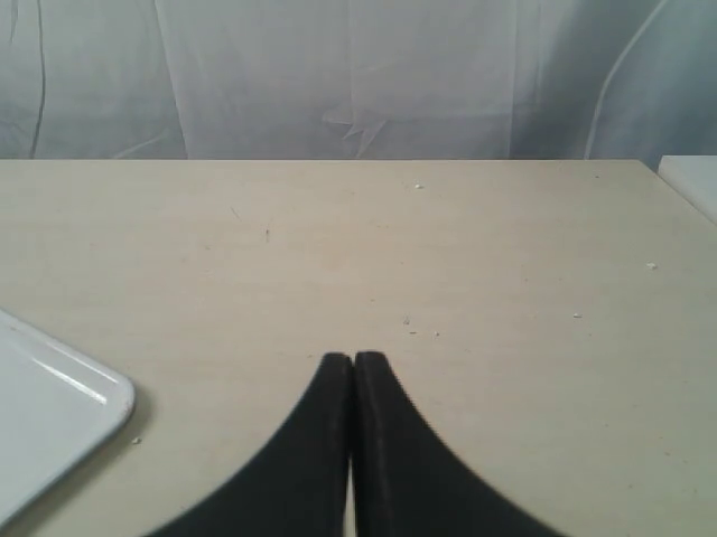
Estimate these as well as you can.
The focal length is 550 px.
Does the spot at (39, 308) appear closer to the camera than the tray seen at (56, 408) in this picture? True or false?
False.
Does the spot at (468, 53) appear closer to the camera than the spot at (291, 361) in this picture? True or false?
False.
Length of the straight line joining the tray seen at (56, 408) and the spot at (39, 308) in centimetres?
12.0 centimeters.
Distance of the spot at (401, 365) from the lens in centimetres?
38.1 centimeters.
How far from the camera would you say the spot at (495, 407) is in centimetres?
34.9 centimeters.
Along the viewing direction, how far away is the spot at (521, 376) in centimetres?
37.3 centimeters.
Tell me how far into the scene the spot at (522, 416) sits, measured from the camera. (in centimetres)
34.3 centimeters.
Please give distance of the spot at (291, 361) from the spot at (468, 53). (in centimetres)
51.5 centimeters.
